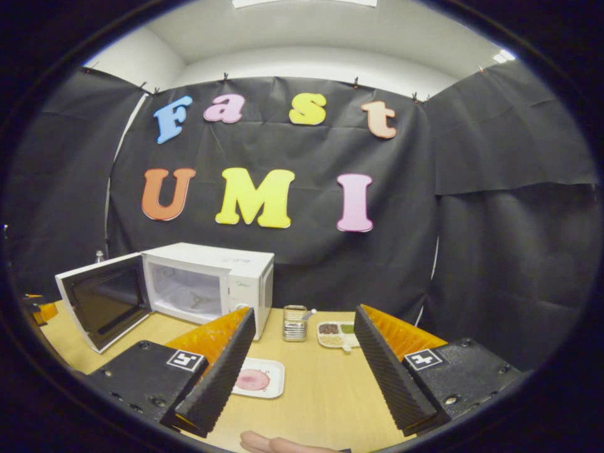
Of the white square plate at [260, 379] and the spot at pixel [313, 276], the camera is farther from the spot at pixel [313, 276].
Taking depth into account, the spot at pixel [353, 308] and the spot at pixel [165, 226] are 98.0 centimeters apart.
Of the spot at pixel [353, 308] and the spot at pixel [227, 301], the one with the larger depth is the spot at pixel [353, 308].
